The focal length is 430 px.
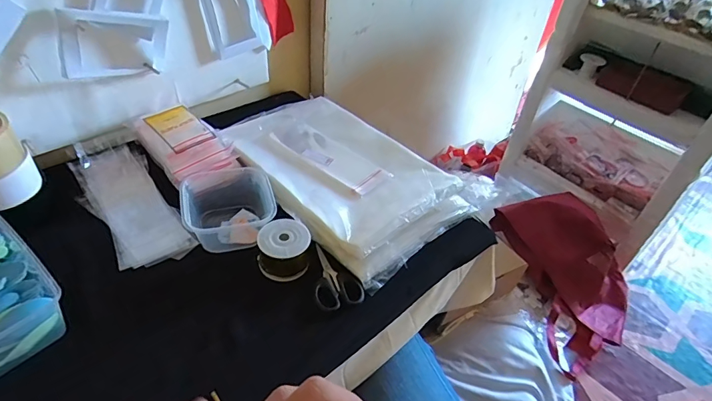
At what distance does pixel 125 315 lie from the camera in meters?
0.511

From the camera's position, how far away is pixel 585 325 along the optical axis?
116.1 cm

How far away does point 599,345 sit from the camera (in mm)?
1153

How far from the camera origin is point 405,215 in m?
0.613

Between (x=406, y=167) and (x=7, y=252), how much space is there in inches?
21.78

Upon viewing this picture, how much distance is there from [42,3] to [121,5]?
0.094 meters

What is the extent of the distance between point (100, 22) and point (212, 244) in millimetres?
346

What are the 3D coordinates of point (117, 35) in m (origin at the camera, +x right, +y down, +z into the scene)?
(-0.354, -0.245, 0.644)

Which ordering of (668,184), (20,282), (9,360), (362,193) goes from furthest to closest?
1. (668,184)
2. (362,193)
3. (20,282)
4. (9,360)

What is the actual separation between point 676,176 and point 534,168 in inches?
16.56

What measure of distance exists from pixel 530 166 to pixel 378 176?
0.957 meters

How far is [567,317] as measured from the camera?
1147mm

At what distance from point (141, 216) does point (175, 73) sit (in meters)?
0.259

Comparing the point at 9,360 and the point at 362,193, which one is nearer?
the point at 9,360

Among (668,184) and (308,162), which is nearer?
(308,162)

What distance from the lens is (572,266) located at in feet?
3.869

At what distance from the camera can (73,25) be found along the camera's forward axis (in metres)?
0.575

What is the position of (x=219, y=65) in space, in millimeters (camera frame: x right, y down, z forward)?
(-245, -243, 777)

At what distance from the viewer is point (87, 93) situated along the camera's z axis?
65.2cm

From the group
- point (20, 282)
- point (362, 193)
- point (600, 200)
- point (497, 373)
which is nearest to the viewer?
point (20, 282)

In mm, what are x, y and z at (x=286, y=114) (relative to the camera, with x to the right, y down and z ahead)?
(-127, -158, 796)

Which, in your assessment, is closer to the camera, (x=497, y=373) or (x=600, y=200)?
(x=497, y=373)

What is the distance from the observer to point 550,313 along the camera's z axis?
3.783 feet
